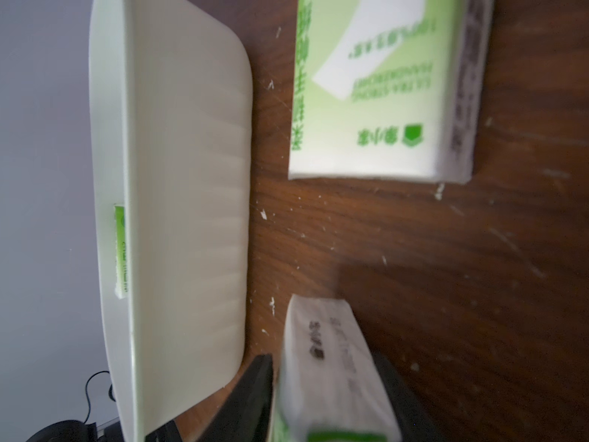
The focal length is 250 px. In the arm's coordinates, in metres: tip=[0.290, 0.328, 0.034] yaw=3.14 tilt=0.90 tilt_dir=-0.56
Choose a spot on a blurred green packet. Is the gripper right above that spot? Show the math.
Blurred green packet: at (326, 369)
Spot straight below the gripper: (346, 355)
Offset right in the picture ≈ 0.019 m (measured in the arm's xy plane; from this camera angle, the point appears left of the landing spot)
Offset up in the picture ≈ 0.015 m (measured in the arm's xy plane; from this camera angle, the point appears below the landing spot)
Picture right, in the arm's axes = (cos(yaw), sin(yaw)) = (cos(3.14), sin(3.14)) = (-1.000, 0.002)
Picture up, in the arm's axes = (-sin(yaw), cos(yaw)) = (-0.002, -1.000)
Move = offset right × picture right + offset up × picture up = 0.019 × (-1.000, 0.002) + 0.015 × (-0.002, -1.000) = (-0.019, -0.015) m
Goal = tip + move = (0.290, 0.328) + (-0.019, -0.015) = (0.271, 0.313) m
Length of the move = √((-0.019)² + (-0.015)²) = 0.024 m
Lined up (within 0.02 m)? 0.024 ≥ 0.02, so no
